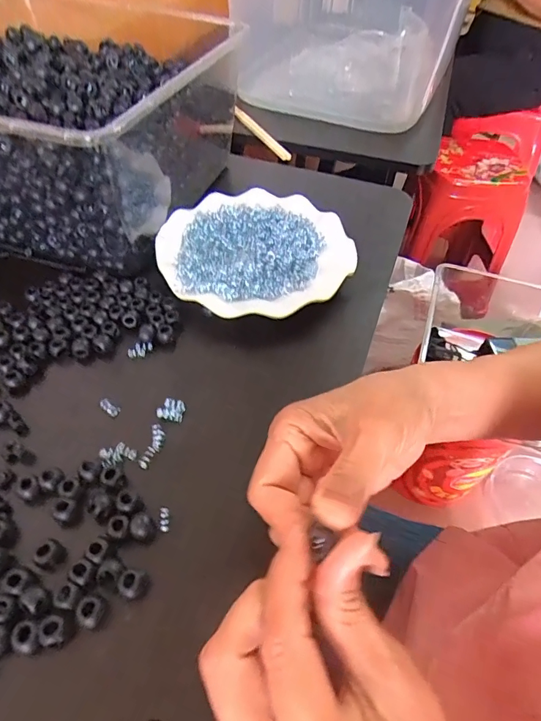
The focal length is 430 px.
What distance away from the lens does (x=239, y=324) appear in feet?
1.214

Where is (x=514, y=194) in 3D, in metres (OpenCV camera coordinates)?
(0.646, -0.440, 1.153)

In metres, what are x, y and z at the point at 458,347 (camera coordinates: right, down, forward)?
(0.375, -0.025, 0.866)

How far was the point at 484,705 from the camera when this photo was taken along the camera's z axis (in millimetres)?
249

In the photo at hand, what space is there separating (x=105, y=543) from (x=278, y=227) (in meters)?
0.321

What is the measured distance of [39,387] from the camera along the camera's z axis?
350mm

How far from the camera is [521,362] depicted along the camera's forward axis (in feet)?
1.053

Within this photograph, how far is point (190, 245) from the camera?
0.424 meters

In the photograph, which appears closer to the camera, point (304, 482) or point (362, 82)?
point (304, 482)

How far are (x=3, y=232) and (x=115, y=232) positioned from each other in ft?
0.459

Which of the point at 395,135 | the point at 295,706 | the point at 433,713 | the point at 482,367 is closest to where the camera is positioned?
the point at 295,706

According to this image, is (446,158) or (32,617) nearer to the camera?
(32,617)

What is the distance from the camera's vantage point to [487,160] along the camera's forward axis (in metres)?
1.181

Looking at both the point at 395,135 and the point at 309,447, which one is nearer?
the point at 309,447

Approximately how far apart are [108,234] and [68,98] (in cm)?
11.3

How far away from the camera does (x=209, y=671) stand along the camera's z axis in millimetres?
154

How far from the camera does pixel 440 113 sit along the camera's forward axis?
2.221 feet

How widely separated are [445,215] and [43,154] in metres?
1.096

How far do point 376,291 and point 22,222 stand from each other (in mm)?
342

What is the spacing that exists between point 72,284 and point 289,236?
8.26 inches

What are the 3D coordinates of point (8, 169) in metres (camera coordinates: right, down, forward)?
(-0.214, -0.156, 0.355)

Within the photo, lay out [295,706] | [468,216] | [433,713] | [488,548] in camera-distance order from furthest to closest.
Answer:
[468,216] → [488,548] → [433,713] → [295,706]

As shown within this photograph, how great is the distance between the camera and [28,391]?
34.9cm
